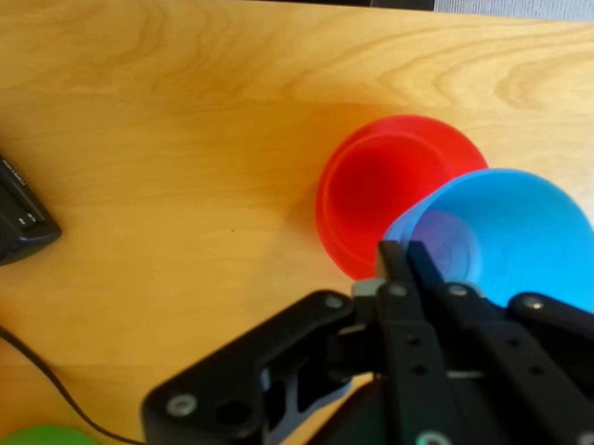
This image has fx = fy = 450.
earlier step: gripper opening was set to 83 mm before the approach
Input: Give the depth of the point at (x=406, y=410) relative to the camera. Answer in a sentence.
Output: The point at (x=406, y=410) sits about 7.4 cm away.
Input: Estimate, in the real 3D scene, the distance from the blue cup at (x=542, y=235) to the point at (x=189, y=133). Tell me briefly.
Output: Straight line: 23.7 cm.
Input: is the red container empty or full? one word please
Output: empty
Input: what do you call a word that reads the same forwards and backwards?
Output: it's called a palindrome.
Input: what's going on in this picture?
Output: a black robot gripper is holding a blue cup next to a red one on a light wooden table, with a black device, a cable and a bit of something green at the left side.
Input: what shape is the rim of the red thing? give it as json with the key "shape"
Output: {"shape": "round"}
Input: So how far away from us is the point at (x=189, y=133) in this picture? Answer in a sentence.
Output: It's about 32.6 cm away.
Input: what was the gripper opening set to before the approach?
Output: 83 mm
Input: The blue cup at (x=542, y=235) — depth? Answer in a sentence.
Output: I'd say 18.9 cm.
